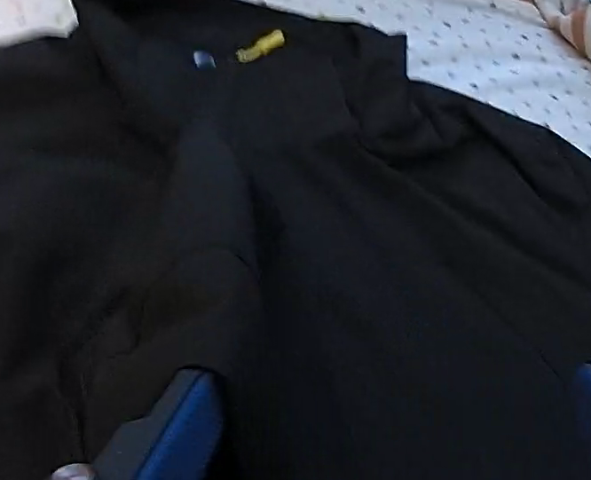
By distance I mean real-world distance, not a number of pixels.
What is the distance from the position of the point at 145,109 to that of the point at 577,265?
11.01 inches

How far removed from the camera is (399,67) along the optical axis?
35.4 cm

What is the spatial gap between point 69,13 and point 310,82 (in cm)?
19.9

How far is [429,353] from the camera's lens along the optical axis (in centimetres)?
26.1

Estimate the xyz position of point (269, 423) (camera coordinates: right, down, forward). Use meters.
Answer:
(-0.013, 0.079, 0.229)

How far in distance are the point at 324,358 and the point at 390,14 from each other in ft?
1.050

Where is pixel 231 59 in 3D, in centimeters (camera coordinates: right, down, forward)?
(-4.7, -12.2, 35.8)

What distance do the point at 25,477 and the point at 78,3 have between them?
0.271 m

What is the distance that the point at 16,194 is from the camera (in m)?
0.268

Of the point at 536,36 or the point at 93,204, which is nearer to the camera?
the point at 93,204

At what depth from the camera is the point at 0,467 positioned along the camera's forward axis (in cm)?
19.5

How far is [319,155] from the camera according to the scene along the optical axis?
31.8 cm

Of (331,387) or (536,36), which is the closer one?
(331,387)

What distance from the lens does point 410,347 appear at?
10.28 inches

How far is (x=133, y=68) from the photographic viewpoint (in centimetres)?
30.8

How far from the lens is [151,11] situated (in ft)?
1.143

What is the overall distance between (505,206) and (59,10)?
0.358 metres

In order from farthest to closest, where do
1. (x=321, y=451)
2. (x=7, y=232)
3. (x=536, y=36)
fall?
(x=536, y=36) → (x=7, y=232) → (x=321, y=451)

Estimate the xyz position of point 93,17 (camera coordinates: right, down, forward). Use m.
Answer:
(-0.131, -0.135, 0.307)

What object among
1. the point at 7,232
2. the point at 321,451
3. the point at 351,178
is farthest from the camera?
the point at 351,178

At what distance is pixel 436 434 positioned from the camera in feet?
0.777

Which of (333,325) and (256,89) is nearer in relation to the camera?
(333,325)

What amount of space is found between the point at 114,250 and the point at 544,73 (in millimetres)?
390
